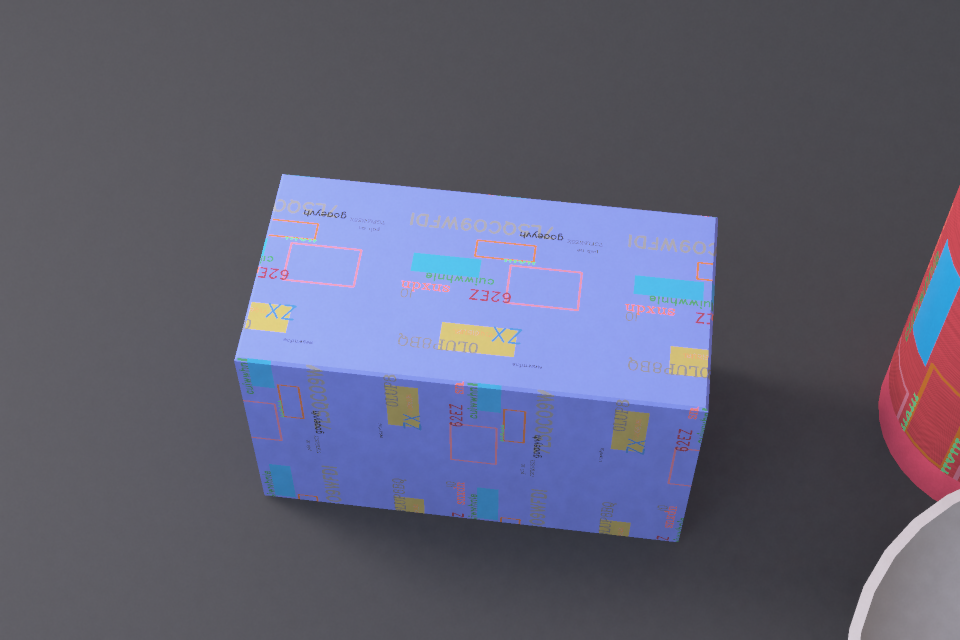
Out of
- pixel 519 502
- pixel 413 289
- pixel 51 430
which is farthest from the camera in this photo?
pixel 51 430

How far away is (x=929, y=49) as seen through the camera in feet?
1.865

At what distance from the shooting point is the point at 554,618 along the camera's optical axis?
1.451 ft

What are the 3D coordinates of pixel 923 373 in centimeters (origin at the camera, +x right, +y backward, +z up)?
(12.2, -43.8, -1.5)

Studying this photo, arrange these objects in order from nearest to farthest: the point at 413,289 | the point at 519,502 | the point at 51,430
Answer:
the point at 413,289 < the point at 519,502 < the point at 51,430

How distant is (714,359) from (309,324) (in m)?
0.143

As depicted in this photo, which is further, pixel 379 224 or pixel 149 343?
pixel 149 343

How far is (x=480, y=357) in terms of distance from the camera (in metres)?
0.405

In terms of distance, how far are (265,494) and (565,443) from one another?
0.098m

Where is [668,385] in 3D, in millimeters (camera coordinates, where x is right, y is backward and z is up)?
(48, -400, -17)

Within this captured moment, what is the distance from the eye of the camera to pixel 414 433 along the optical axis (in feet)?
1.389

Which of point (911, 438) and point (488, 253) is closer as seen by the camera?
point (488, 253)

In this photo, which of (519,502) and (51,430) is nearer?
(519,502)

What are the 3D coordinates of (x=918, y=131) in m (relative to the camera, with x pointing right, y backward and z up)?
(0.151, -0.546, 0.065)

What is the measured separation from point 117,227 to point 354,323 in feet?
0.472

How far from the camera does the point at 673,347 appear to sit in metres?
0.407

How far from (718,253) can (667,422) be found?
126mm

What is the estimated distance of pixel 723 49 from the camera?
0.568m

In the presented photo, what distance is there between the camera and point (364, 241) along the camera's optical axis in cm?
42.6

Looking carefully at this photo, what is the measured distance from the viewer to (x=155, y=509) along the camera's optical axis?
0.461 meters

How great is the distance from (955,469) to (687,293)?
0.099 meters

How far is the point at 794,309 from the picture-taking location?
50.3 cm

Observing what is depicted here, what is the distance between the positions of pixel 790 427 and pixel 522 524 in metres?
0.088
